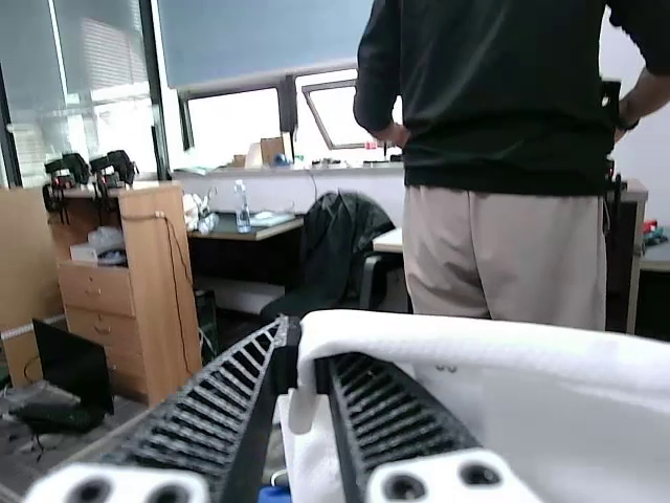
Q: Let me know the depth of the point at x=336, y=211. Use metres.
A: about 2.01 metres
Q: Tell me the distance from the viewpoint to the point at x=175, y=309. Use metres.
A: about 1.96 metres
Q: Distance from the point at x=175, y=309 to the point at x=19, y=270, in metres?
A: about 0.75 metres
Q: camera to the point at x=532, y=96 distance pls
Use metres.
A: about 0.67 metres
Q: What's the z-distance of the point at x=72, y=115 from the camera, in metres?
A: about 2.63 metres
